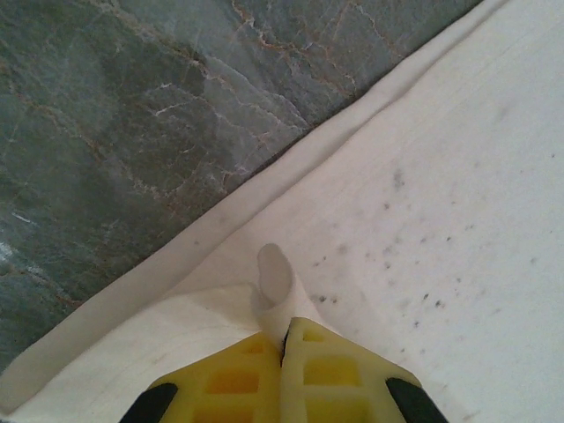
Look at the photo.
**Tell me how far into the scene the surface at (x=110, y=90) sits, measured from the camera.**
The distance between the lens and the surface at (x=110, y=90) is 0.101 metres.

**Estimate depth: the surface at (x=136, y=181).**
The depth of the surface at (x=136, y=181) is 0.112 metres.

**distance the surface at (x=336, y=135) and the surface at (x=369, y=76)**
The straight-line distance between the surface at (x=336, y=135) and the surface at (x=369, y=76) is 0.024 metres.

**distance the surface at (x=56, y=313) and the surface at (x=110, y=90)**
The vector from the surface at (x=56, y=313) to the surface at (x=110, y=90) has a length of 0.077 metres.

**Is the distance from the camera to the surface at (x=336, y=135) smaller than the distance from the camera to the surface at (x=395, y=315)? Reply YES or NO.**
YES

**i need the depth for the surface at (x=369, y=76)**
In camera coordinates, the surface at (x=369, y=76) has a depth of 0.124 metres.

